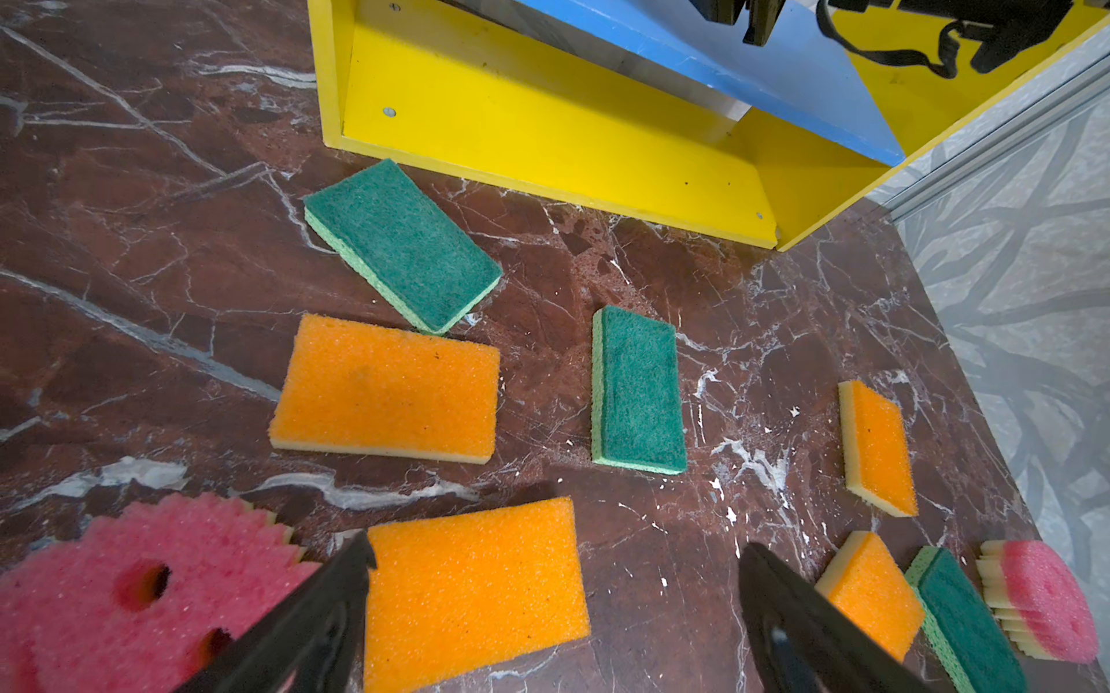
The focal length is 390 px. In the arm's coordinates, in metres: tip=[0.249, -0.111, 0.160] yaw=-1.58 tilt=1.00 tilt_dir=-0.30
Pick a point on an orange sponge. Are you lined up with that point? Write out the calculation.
Orange sponge: at (474, 593)
Going straight down, the gripper lands at: (443, 564)
Gap right in the picture ≈ 0.018 m
Gap up in the picture ≈ -0.013 m
Picture right, in the arm's axes = (cos(yaw), sin(yaw)) = (cos(-1.58), sin(-1.58)) = (-0.009, -1.000)
Picture up, in the arm's axes = (-sin(yaw), cos(yaw)) = (1.000, -0.009)
Move = gap right × picture right + gap up × picture up = 0.018 × (-0.009, -1.000) + (-0.013) × (1.000, -0.009) = (-0.013, -0.018) m
New position = tip + move = (0.249, -0.111) + (-0.013, -0.018) = (0.236, -0.129) m
Length of the move = √((-0.013)² + (-0.018)²) = 0.022 m
Lined up (within 0.02 m)? 0.022 ≥ 0.02, so no
